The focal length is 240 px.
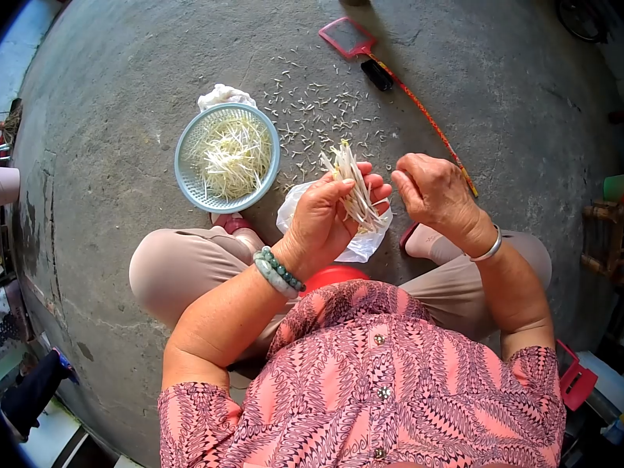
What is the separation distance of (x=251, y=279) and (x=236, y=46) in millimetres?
792

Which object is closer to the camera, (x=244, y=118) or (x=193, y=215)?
(x=244, y=118)

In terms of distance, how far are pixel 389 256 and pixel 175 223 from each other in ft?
2.298

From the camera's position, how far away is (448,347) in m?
0.208

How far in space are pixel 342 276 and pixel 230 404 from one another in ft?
1.776

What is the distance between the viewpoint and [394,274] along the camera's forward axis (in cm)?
72.1

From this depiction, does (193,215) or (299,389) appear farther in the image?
(193,215)

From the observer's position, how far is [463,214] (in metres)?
0.225

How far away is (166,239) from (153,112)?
0.717 meters

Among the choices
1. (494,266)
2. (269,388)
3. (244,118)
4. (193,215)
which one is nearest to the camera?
(269,388)

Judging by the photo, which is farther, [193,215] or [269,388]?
[193,215]

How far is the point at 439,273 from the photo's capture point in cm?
39.1

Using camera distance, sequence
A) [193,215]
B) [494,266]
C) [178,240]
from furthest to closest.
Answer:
[193,215] > [178,240] > [494,266]

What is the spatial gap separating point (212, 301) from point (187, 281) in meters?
0.044

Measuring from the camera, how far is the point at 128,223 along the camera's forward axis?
0.731 m

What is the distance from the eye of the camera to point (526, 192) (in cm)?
68.4

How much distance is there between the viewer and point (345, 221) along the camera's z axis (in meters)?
0.290

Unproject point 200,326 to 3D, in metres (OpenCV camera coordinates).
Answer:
(-0.124, 0.103, 0.232)

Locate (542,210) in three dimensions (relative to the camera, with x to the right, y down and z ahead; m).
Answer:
(1.036, -0.097, 0.696)

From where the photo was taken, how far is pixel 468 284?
1.078ft

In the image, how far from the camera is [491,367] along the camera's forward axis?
7.26 inches

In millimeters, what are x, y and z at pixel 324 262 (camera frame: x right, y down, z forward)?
(14, 33, 276)

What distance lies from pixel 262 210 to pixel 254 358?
1.461 feet
